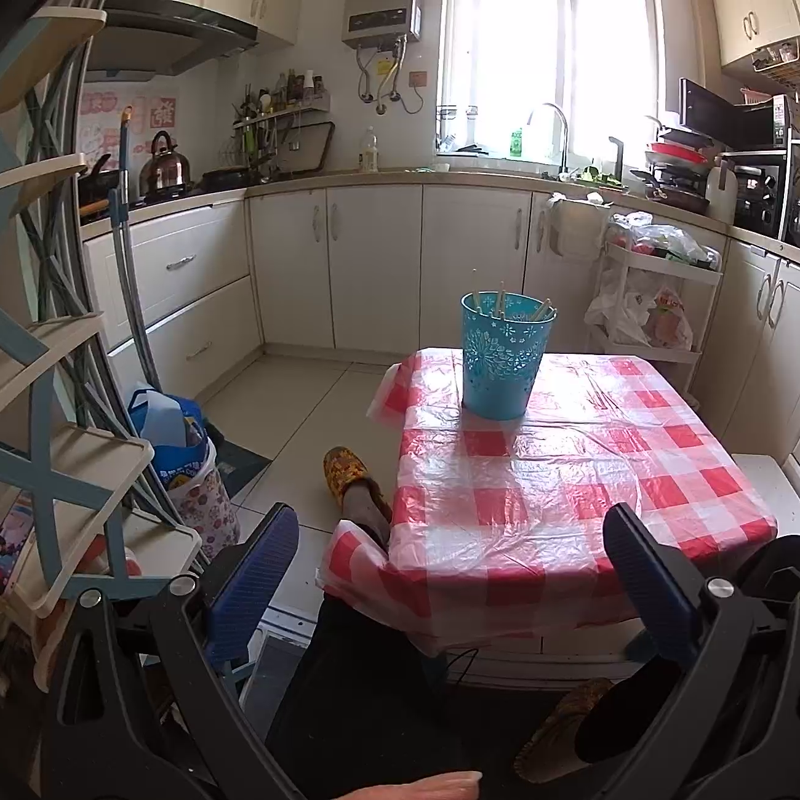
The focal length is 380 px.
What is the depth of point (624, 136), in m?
1.39
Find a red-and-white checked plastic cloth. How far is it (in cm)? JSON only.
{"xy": [550, 468], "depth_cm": 47.2}
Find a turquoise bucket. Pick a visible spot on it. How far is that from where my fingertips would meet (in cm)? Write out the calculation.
Where the fingertips would meet: pixel (448, 499), depth ≈ 13.1 cm
Turquoise bucket: pixel (507, 357), depth ≈ 49.9 cm
Forward = object depth - fingertip depth = 49.9 - 13.1 = 36.8 cm
Right of the fingertips ≈ 7.8 cm
Down from the fingertips ≈ -9.1 cm
Total distance = √(forward² + right² + down²) = √(36.8² + 7.8² + (-9.1)²) = 38.7 cm
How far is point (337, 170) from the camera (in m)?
1.61
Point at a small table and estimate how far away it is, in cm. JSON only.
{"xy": [575, 493], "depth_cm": 43.0}
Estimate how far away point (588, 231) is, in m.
1.02
